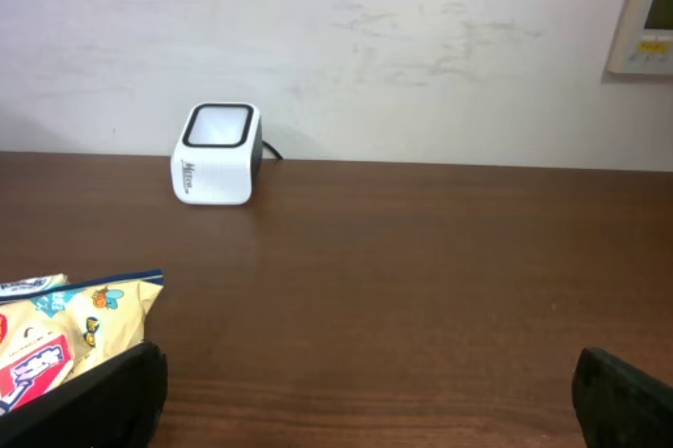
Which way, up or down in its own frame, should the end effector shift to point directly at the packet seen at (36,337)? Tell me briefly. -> Go down.
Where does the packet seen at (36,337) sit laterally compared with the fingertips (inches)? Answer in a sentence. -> The left/right gap between the gripper fingers and the packet seen at (36,337) measures 7.8in to the left.
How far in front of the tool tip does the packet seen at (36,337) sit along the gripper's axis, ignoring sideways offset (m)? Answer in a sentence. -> Counting only the direction the gripper points, the packet seen at (36,337) is ahead of the jaw tips by 0.122m.
